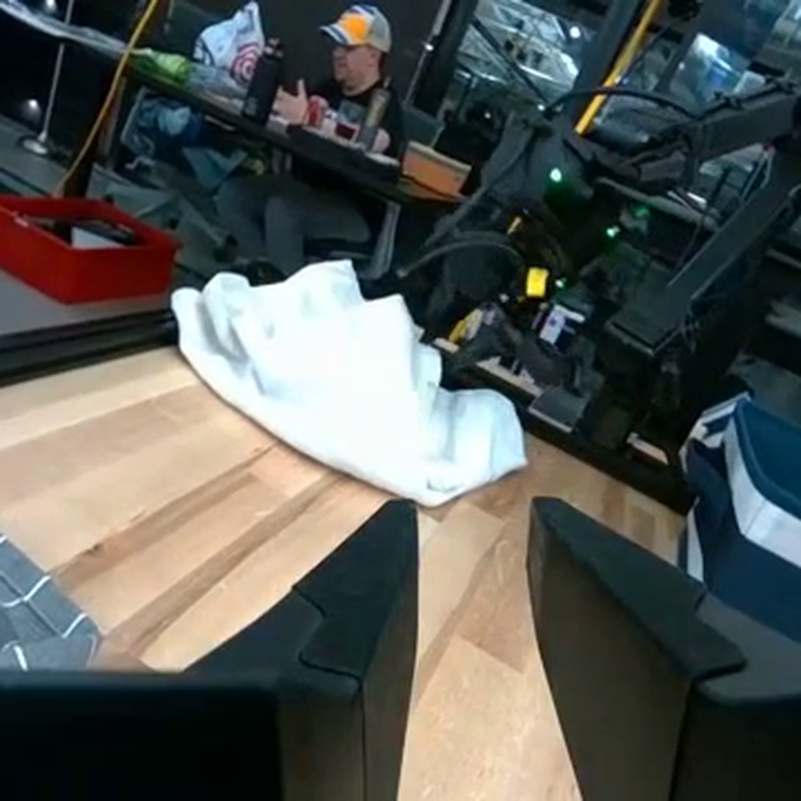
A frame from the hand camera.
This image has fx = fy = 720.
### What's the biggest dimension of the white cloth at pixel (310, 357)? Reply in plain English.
30.2 centimetres or so.

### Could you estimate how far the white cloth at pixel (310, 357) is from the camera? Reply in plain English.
It's about 58.0 centimetres away.

